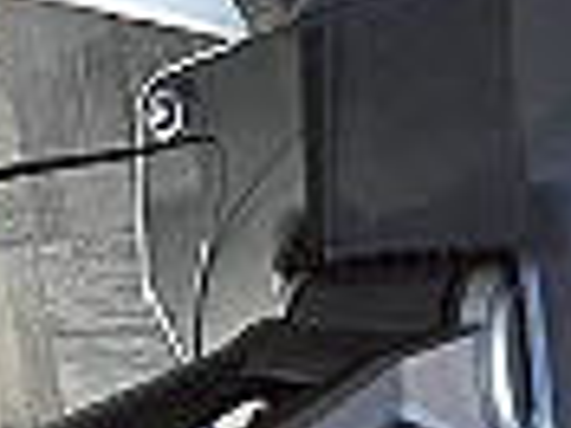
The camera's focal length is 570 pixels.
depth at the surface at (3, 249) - 51.9 in
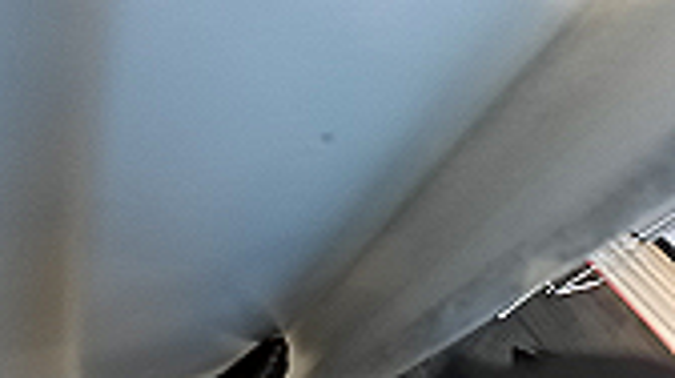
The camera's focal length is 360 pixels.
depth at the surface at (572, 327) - 68.4 in
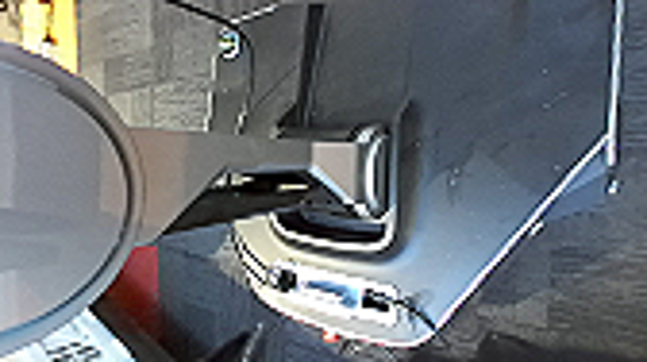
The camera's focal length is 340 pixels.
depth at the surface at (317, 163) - 14.3 in
